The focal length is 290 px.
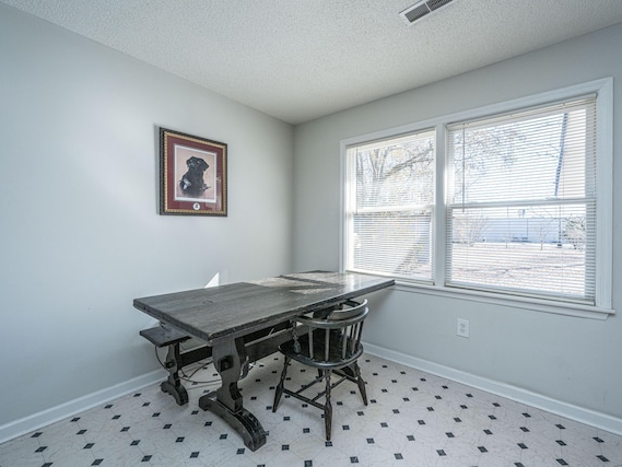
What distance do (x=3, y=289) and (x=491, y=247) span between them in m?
3.30

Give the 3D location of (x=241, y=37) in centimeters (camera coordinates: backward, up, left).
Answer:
(-197, 133, 47)

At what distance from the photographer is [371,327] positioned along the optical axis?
293 cm

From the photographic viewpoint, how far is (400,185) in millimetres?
2779

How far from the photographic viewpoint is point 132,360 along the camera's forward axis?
229 cm

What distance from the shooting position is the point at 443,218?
2.45 metres

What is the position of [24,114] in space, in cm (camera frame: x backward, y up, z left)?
(-182, 73, 174)

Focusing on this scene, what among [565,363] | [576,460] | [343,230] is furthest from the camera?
[343,230]

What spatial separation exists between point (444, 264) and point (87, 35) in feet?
10.4

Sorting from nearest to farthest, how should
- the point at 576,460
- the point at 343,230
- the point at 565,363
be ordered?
the point at 576,460, the point at 565,363, the point at 343,230

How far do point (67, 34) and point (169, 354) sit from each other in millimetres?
2289

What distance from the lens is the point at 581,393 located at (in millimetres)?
1839

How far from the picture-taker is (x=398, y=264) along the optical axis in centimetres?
279

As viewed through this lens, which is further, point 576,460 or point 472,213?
point 472,213

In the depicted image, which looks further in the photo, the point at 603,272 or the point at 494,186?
the point at 494,186

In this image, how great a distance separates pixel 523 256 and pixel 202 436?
250 cm

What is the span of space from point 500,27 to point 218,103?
7.64 feet

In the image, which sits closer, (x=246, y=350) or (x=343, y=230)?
(x=246, y=350)

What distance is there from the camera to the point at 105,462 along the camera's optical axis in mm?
1577

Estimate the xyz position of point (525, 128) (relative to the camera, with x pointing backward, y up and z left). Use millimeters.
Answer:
(-2097, 788, -1614)

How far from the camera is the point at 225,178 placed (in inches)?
112

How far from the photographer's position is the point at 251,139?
10.2 feet

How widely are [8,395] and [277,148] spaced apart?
2931 millimetres
